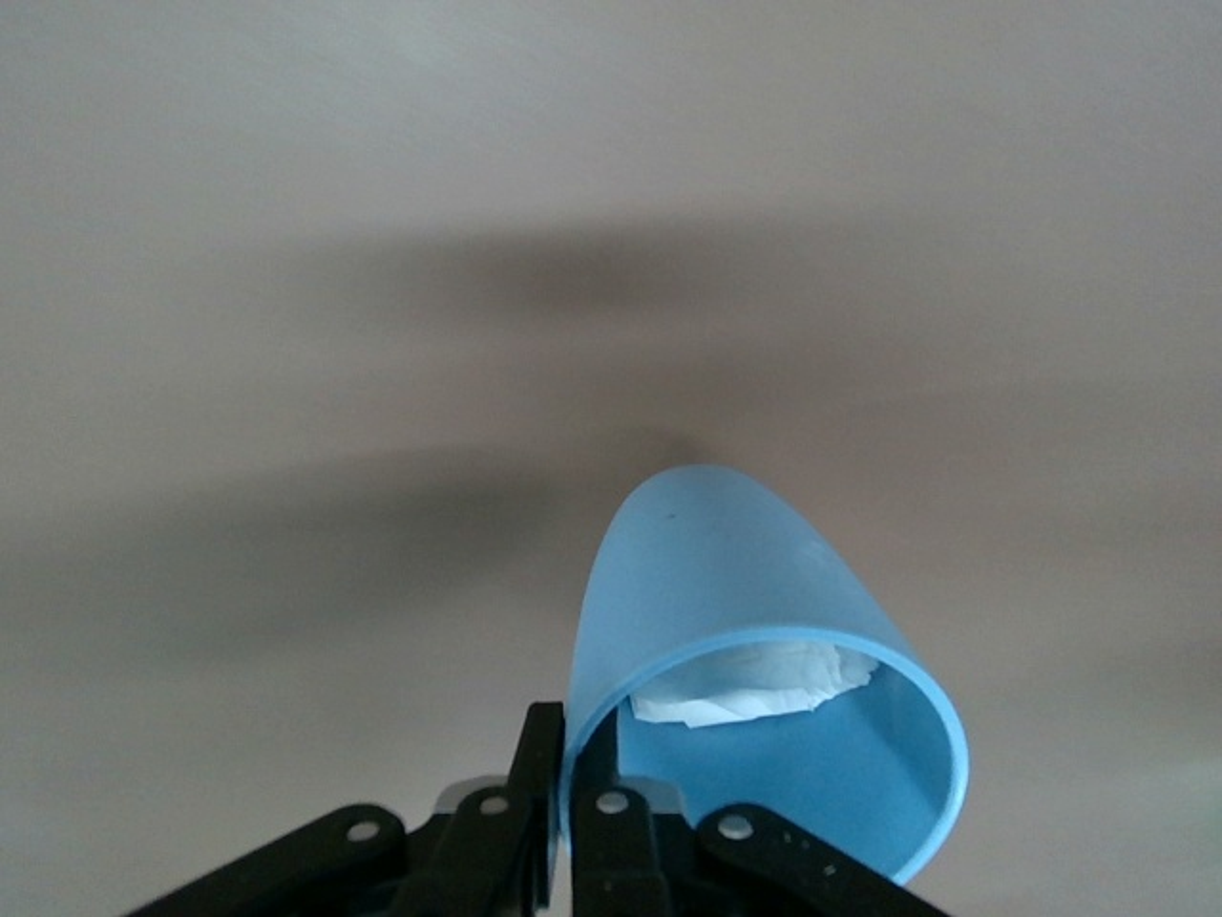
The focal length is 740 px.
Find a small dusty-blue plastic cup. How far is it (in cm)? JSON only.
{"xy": [711, 564], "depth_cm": 16.5}
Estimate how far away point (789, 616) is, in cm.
13.9
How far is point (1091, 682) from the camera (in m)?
0.414
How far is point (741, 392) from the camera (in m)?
0.308
